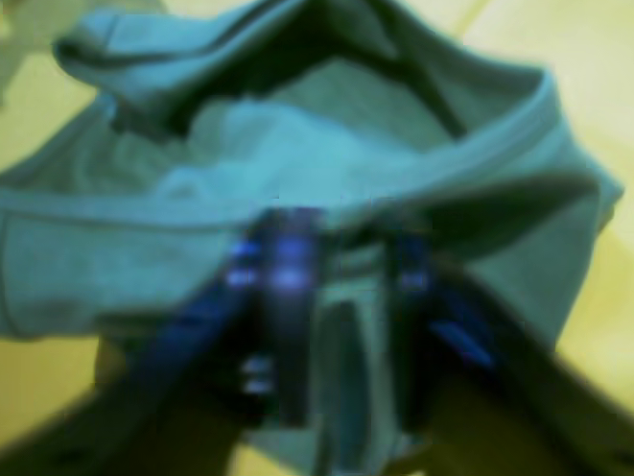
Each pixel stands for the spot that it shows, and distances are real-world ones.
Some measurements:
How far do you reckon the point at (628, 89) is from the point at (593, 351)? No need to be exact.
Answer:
5 inches
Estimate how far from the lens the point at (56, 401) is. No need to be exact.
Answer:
9 inches
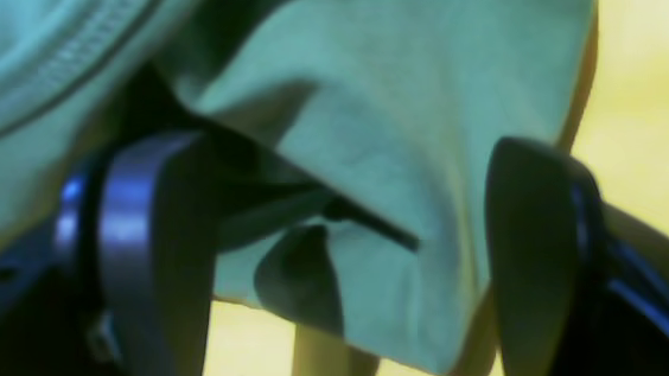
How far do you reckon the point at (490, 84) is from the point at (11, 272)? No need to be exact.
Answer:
4 inches
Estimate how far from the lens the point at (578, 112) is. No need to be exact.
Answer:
7 inches
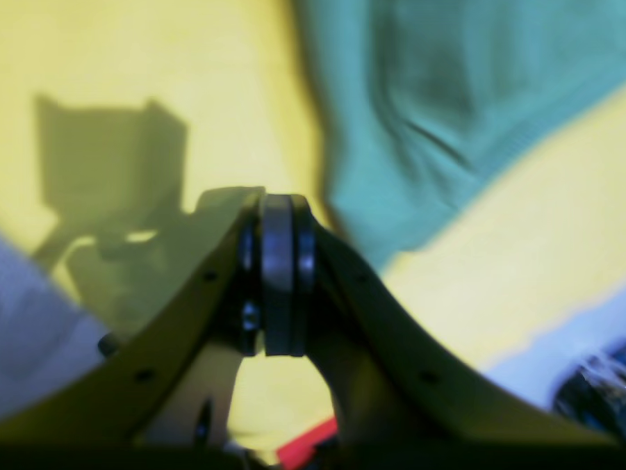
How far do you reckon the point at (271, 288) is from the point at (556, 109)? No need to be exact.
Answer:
6 inches
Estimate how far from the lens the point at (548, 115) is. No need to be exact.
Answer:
7 inches
